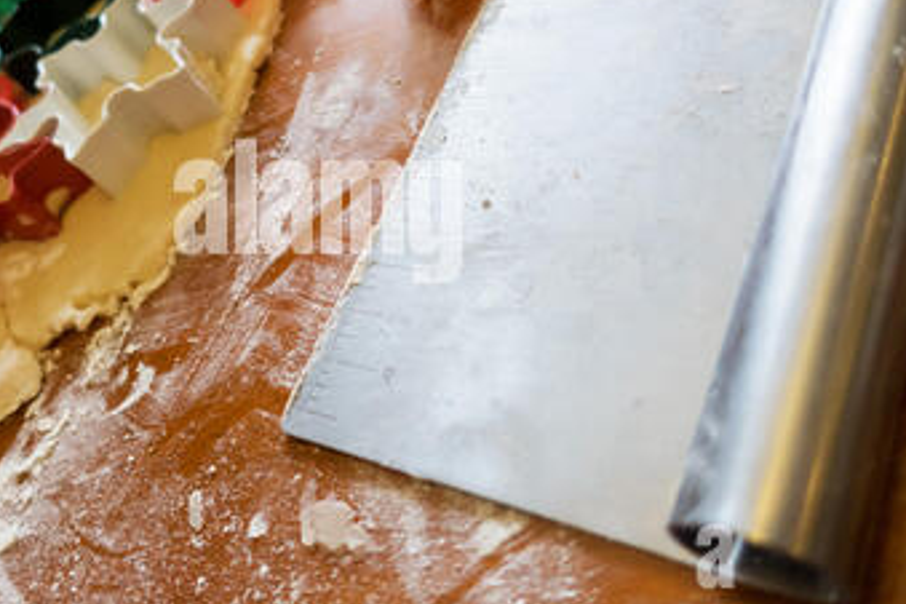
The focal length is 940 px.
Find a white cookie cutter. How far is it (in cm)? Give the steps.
Position in the image: (134, 94)
Edges: (4, 145), (228, 1)
Size in the image = √((228 − 4)² + (145 − 1)²) = 266 px
True size ≈ 7.5 cm
Distance = focal length × true size ÷ size in the image = 940 × 7.5 ÷ 266 = 26.5 cm
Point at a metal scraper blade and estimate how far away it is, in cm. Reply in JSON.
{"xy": [583, 225], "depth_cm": 19.1}
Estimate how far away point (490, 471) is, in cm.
17.6
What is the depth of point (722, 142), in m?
0.19
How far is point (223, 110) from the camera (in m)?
0.26
